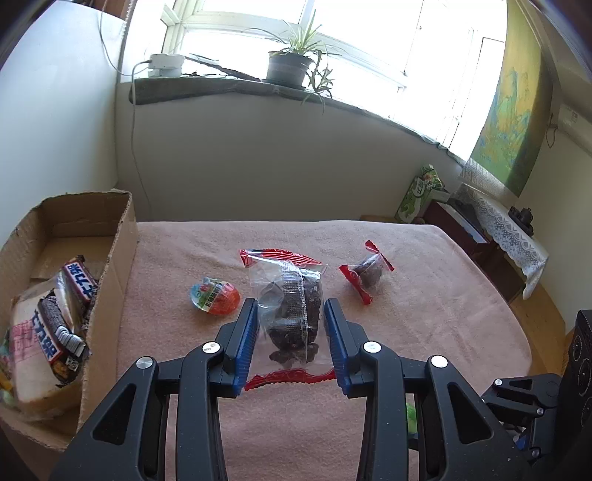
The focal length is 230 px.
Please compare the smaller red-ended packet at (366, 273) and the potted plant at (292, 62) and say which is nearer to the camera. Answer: The smaller red-ended packet is closer to the camera.
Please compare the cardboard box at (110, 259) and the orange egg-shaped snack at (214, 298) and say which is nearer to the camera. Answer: The cardboard box is closer to the camera.
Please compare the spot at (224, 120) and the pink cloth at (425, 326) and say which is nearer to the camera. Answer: The pink cloth at (425, 326) is closer to the camera.
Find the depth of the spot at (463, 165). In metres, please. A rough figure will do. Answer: Looks like 0.93 metres.
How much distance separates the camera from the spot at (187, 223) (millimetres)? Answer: The spot at (187, 223) sits about 280 millimetres away.
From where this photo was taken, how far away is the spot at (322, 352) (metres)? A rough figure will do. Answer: 0.11 metres from the camera.
